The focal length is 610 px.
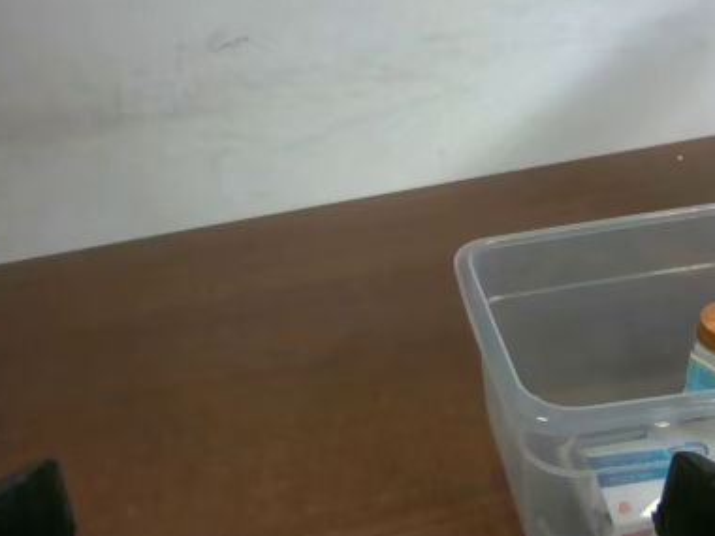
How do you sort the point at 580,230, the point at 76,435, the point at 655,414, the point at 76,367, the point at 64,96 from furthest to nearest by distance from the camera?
1. the point at 64,96
2. the point at 76,367
3. the point at 76,435
4. the point at 580,230
5. the point at 655,414

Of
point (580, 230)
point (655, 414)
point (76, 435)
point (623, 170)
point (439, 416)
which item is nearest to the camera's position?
point (655, 414)

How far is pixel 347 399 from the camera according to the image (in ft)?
1.21

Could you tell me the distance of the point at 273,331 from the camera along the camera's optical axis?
1.456 ft

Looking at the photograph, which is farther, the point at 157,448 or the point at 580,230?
the point at 157,448

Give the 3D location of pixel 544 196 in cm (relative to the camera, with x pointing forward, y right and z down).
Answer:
(57.1, 17.6, -6.7)

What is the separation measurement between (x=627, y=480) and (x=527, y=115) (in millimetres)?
452

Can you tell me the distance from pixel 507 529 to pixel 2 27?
55.6cm

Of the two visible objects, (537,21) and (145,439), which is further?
(537,21)

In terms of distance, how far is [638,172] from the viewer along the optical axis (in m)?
0.59

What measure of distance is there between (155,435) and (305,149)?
32.9 centimetres

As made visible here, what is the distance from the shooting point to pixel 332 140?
1.978ft

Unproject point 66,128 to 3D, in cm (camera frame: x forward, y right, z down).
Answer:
(57.2, -27.0, -12.9)

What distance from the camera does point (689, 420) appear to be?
0.24m

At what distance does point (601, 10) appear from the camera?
570 millimetres

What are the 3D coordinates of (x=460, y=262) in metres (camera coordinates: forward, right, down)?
(0.309, 0.052, -0.003)

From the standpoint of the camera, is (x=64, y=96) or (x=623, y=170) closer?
(x=64, y=96)

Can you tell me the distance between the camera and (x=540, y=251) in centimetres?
31.4

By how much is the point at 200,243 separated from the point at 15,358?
7.54 inches

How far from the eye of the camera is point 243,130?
23.19 inches

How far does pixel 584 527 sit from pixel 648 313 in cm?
13.4

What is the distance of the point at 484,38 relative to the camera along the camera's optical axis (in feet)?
1.88

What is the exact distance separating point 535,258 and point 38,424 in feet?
1.06
